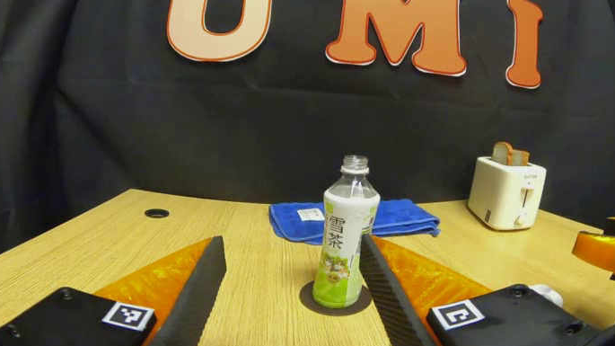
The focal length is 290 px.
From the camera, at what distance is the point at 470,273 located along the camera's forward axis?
0.22 m

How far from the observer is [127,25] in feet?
1.01

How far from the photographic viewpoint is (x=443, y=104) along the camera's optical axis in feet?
1.16

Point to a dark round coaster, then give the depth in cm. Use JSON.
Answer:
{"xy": [314, 306], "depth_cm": 18.4}

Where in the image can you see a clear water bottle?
(347, 232)

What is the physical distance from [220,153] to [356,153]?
18.2 centimetres

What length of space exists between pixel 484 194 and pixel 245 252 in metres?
0.30

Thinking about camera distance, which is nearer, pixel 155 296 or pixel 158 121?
pixel 155 296

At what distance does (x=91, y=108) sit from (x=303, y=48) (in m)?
0.33

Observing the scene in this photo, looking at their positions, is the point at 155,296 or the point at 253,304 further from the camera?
the point at 253,304

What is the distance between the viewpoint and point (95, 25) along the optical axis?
29.5 cm

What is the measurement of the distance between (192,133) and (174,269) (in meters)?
0.29

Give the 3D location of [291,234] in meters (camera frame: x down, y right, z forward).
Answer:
(0.073, -0.016, 0.296)

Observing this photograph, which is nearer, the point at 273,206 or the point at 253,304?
the point at 253,304

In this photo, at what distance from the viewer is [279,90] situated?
348 mm

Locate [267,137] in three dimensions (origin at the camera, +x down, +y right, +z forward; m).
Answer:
(-0.051, -0.052, 0.367)

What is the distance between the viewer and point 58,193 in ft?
1.05

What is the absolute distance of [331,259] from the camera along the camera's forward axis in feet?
0.56

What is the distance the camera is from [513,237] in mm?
272

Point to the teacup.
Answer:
[547,293]
